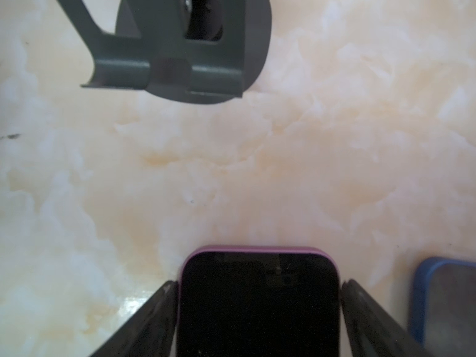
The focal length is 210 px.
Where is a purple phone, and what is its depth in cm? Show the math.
Position in the image: (260, 296)
Opposite edges: (179, 302), (338, 302)
Size in the image = 338 − 179 = 159 px
Physical size ≈ 7.2 cm
Depth = focal length × physical size / size in the image = 210 × 7.2 / 159 = 9.5 cm
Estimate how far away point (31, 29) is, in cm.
10.8
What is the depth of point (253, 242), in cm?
10.3
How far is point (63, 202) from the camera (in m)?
0.099
